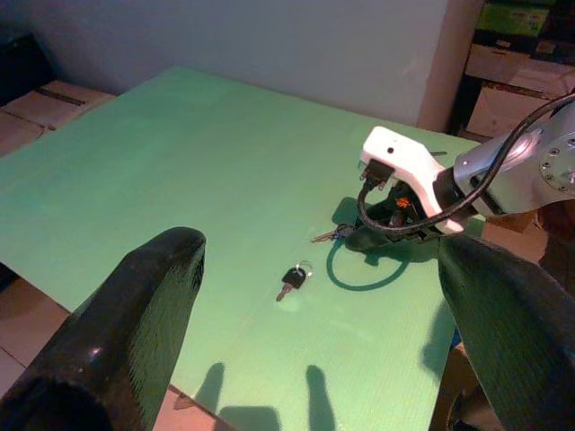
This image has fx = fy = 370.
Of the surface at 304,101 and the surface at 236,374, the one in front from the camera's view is the surface at 236,374.
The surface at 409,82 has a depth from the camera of 52.7 centimetres.
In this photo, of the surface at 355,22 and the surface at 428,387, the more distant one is the surface at 355,22.
